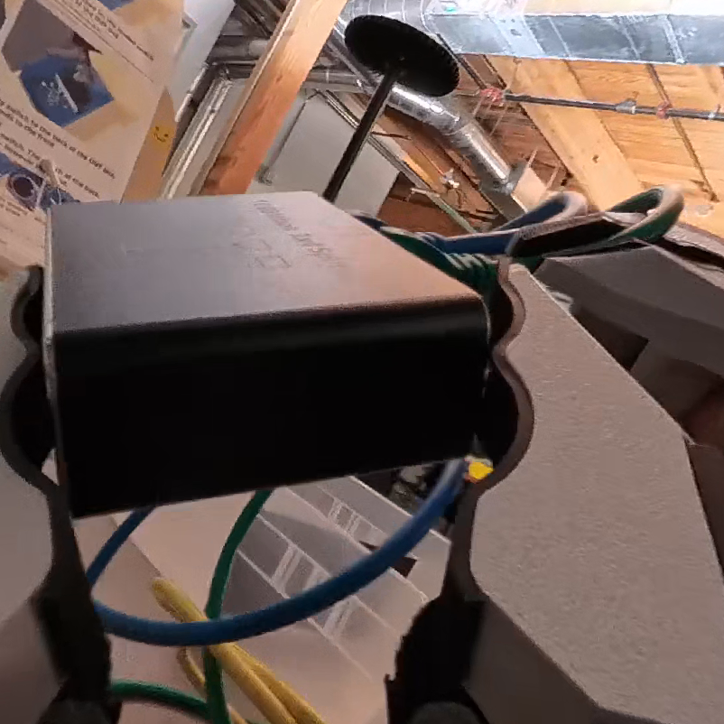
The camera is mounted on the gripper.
Q: From the camera's point of view, is pixel 155,311 more than 200 mm away?
A) Yes
B) No
A: B)
Q: From the camera's point of view, is pixel 652,371 more than 280 mm away?
A) No
B) Yes
A: A)
Q: From the camera's point of view, is pixel 552,265 more than 80 mm away?
A) No
B) Yes
A: B)
Q: From the camera's point of view, is pixel 721,17 more than 3600 mm away?
A) No
B) Yes
A: A)
Q: From the camera's point of view, is pixel 386,60 more than 1000 mm away?
A) Yes
B) No
A: A)
